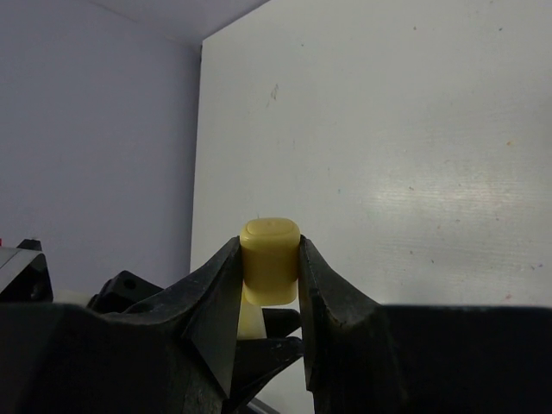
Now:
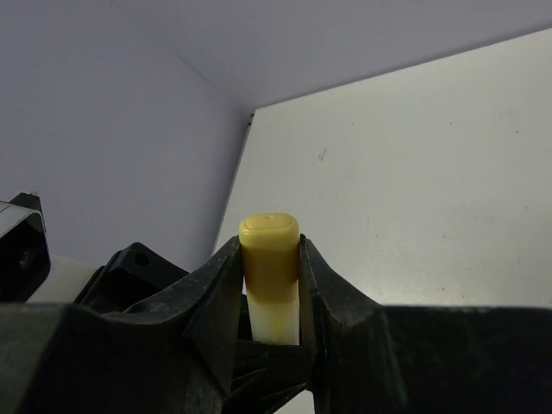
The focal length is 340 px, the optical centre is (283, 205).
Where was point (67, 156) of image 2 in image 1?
out of view
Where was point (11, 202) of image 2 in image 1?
moved
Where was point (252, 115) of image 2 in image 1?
[201, 47]
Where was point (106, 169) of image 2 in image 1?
[45, 163]
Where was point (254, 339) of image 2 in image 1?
moved
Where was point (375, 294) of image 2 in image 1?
[342, 259]
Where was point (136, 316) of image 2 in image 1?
on the gripper
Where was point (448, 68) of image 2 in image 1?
out of view
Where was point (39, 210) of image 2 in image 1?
moved
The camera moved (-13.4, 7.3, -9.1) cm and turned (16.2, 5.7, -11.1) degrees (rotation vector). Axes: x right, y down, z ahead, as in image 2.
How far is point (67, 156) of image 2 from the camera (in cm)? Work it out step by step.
Match in image 1: out of view, so can't triangulate
Depth ≈ 60.1 cm
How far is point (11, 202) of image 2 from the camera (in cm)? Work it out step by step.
Match in image 1: it moved, so can't triangulate
Depth ≈ 14.4 cm
